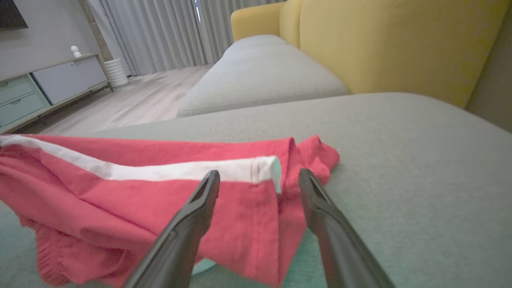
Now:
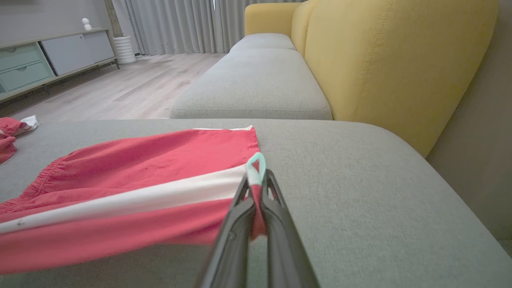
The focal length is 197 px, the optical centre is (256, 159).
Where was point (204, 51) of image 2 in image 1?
[194, 64]
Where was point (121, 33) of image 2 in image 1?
[111, 57]
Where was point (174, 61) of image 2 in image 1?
[166, 77]
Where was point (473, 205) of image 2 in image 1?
out of view
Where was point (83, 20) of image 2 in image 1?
[72, 48]
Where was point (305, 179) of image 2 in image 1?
[365, 147]
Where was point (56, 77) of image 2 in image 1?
[51, 106]
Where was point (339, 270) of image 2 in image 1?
[464, 244]
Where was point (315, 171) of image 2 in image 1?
[374, 138]
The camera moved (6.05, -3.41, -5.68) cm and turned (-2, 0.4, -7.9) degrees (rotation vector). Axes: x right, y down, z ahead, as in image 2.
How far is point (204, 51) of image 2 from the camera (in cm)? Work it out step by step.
Same point in image 1: (194, 64)
Lens distortion: small
Without the rotation = (194, 64) rotated by (2, -0.4, 7.9) degrees = (206, 47)
Disparity in y = 47 − 51 = -4 px, too small to triangulate
Depth by eye ≈ 341.9 cm
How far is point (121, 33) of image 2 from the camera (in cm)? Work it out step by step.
Same point in image 1: (111, 57)
Lens distortion: small
Without the rotation = (111, 57) rotated by (2, -0.4, 7.9) degrees = (122, 28)
Disparity in y = 28 − 33 = -5 px, too small to triangulate
Depth by eye ≈ 279.2 cm
